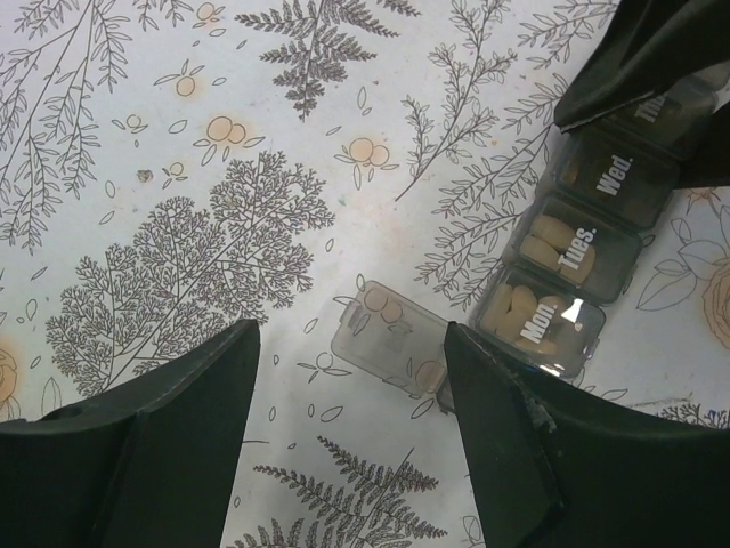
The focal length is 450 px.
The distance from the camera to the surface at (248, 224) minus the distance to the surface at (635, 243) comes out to 2.9 cm.
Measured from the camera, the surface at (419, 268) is 17.7 cm away.
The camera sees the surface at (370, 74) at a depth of 18.3 cm.
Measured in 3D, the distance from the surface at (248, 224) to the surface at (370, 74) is 7.9 cm.
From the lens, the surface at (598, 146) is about 15.3 cm away.
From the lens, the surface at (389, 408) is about 17.5 cm away.
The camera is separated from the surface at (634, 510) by 5.5 cm.
